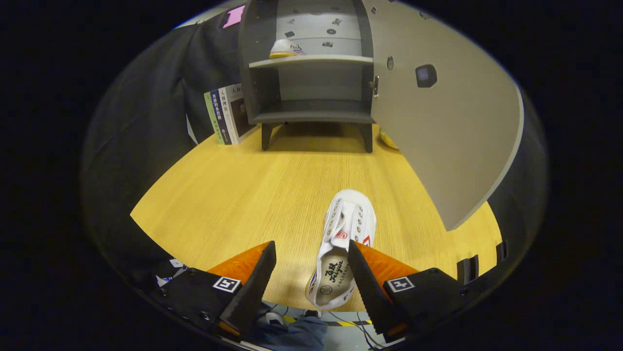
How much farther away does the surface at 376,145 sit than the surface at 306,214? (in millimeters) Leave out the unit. 186
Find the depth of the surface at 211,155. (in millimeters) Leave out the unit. 466
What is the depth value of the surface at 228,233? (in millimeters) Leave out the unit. 227
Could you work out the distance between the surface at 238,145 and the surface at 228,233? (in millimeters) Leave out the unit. 382
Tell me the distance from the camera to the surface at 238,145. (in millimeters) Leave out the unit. 494
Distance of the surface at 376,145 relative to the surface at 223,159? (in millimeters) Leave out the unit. 466
